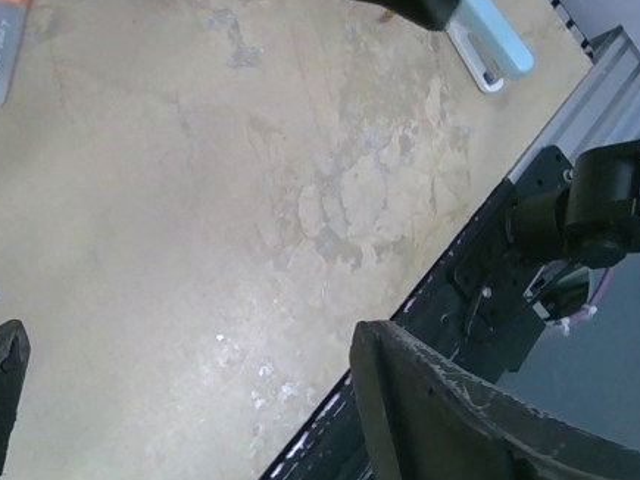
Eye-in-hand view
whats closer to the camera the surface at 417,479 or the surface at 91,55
surface at 417,479

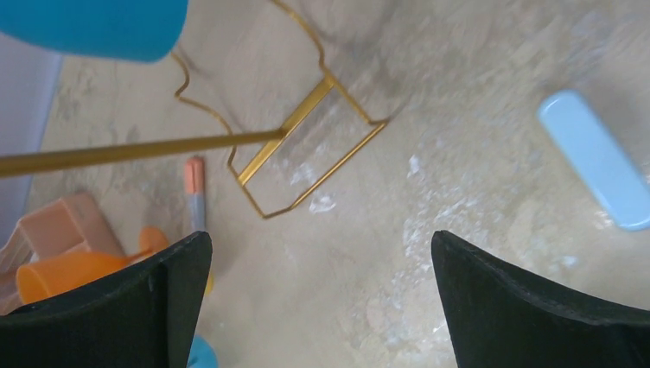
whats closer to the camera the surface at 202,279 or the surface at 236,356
surface at 202,279

